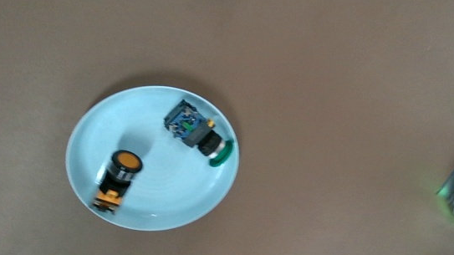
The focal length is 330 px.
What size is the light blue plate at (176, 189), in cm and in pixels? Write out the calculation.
Actual size ≈ 18.6 cm
Edges: (66, 158), (238, 158)
Size in the image = 238 - 66 = 172 px
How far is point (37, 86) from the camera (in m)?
0.32
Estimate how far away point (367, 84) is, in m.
0.43
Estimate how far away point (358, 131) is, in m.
0.46
